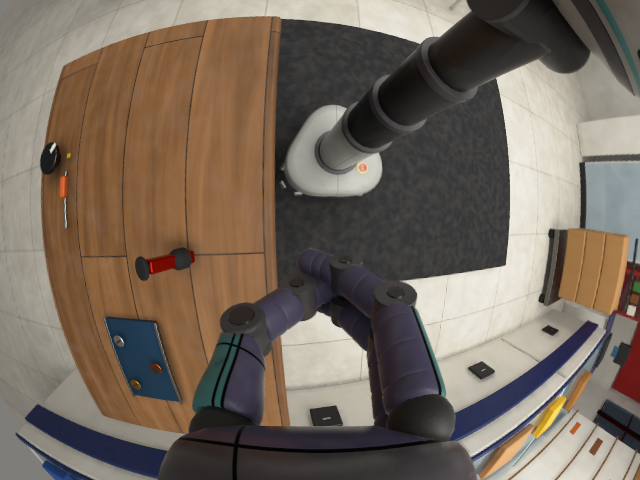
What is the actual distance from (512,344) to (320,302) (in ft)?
7.820

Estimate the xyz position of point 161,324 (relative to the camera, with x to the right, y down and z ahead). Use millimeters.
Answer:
(-315, 168, 391)

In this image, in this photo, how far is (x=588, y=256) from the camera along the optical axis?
3.900ft

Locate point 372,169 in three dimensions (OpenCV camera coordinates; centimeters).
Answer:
(21.8, -29.3, 96.3)

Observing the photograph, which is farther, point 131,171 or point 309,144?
point 309,144

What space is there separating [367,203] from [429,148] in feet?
1.773

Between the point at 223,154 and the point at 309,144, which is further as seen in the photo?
the point at 309,144

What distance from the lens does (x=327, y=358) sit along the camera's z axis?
135.9 centimetres

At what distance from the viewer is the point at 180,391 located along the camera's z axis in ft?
1.359

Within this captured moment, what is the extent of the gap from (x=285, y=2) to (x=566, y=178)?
3279mm

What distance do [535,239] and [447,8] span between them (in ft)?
7.368

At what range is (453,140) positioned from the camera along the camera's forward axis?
1307mm

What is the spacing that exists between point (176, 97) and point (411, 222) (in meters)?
1.264

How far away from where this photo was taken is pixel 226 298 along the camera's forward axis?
0.410 metres

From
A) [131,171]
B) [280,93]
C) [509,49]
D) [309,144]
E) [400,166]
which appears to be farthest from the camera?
[400,166]

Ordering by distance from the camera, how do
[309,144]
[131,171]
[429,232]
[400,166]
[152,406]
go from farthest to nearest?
[429,232] > [400,166] > [309,144] > [152,406] > [131,171]

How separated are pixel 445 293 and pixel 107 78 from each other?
6.221 feet

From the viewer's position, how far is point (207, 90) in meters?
0.352

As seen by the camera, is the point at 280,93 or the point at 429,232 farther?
the point at 429,232

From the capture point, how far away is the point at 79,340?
1.141 feet

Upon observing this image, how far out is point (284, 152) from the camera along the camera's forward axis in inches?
44.67

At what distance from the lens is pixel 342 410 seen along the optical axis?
115.0cm

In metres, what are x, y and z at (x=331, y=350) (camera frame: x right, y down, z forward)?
(0.069, 0.665, 1.355)
